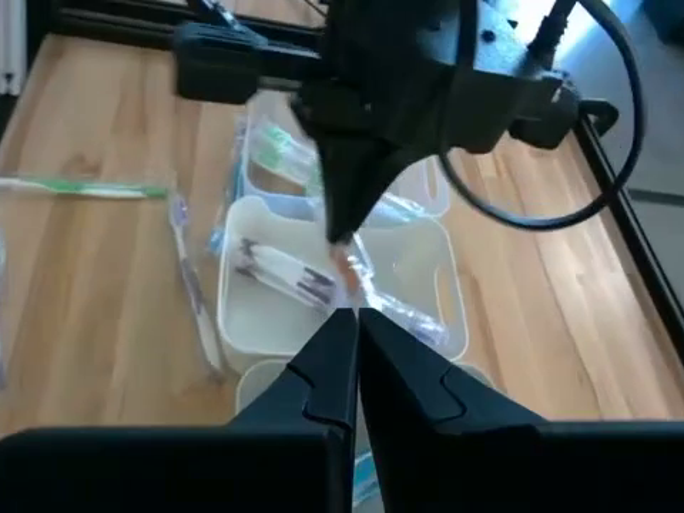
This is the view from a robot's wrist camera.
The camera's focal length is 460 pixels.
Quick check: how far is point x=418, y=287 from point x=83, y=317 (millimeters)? 297 mm
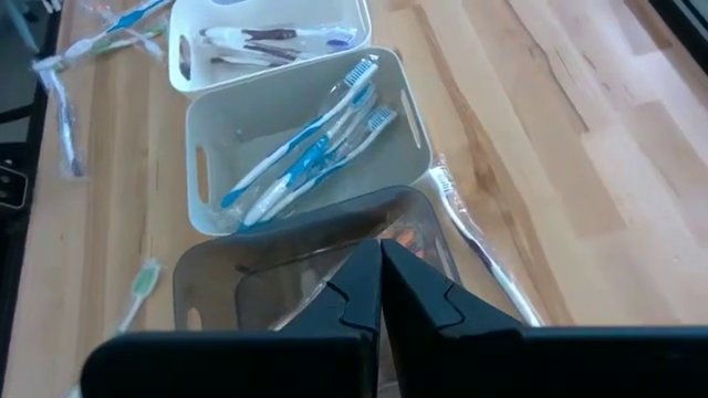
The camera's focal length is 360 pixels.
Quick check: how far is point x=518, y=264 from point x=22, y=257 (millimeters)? 498 mm
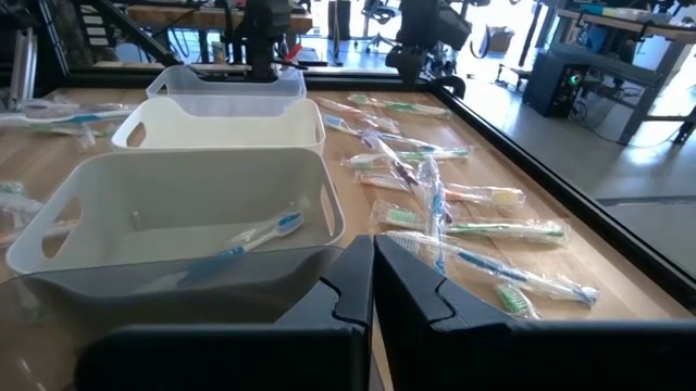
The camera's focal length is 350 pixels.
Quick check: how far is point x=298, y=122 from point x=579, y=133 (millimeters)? 3369 mm
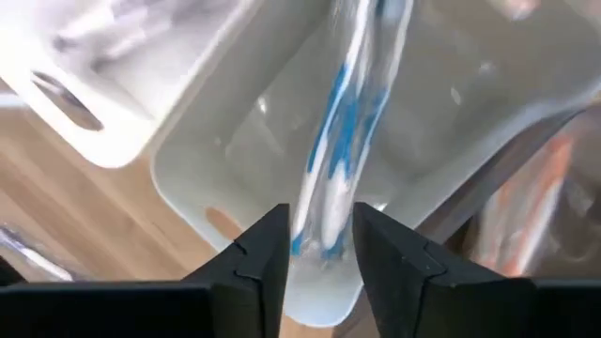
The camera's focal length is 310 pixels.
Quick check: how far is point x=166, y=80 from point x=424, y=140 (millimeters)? 195 mm
